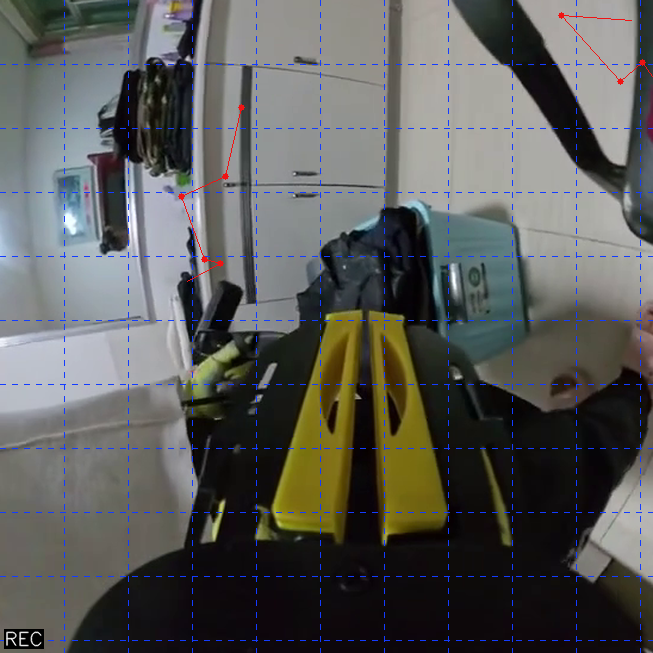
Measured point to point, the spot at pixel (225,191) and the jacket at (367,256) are 536 millimeters apart.
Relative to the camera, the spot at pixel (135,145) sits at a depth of 854 millimeters.
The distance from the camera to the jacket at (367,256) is 636 millimeters.
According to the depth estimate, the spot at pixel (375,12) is 848 millimeters from the camera.
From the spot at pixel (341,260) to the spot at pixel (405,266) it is 175 millimeters.
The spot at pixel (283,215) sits 1026 millimeters from the camera.
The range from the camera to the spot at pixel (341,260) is 729 millimeters.
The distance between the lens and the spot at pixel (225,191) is 918 millimeters.
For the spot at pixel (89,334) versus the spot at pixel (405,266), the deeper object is the spot at pixel (89,334).
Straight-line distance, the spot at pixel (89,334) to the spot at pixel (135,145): 868 millimeters.
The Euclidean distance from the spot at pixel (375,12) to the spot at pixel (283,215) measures 808 millimeters.
